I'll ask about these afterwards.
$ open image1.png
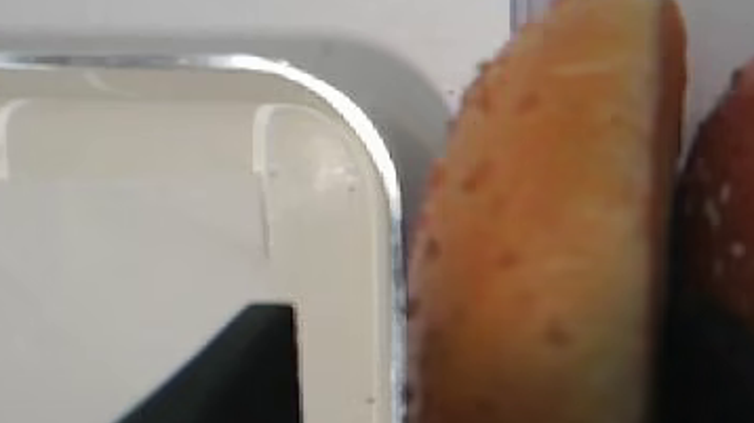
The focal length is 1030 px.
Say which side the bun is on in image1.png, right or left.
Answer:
Right
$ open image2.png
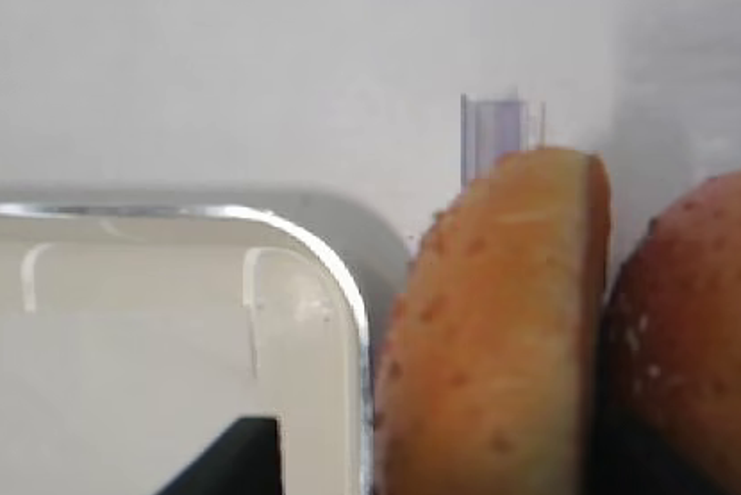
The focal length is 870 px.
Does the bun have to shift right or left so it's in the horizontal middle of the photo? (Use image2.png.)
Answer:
Left
